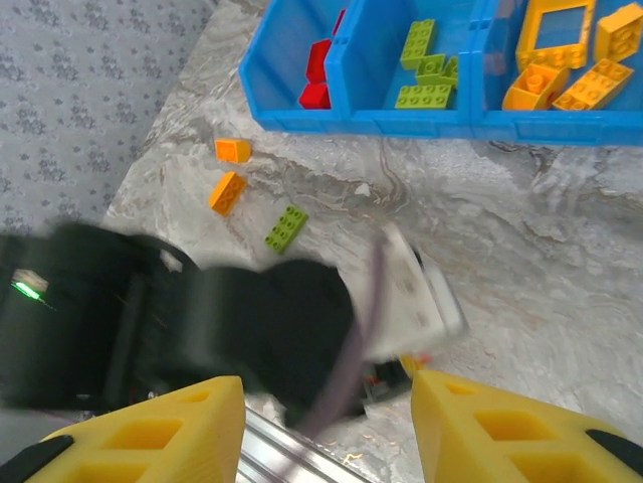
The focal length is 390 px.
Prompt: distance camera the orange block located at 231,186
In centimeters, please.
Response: Roughly 57.6 centimeters.

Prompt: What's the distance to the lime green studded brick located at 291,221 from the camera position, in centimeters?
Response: That's 51.1 centimeters.

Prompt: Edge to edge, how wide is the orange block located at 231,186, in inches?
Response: Approximately 1.4 inches.

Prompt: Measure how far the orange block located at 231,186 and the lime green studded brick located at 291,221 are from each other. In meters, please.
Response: 0.126 meters

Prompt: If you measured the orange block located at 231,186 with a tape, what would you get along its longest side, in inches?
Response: 2.4 inches.

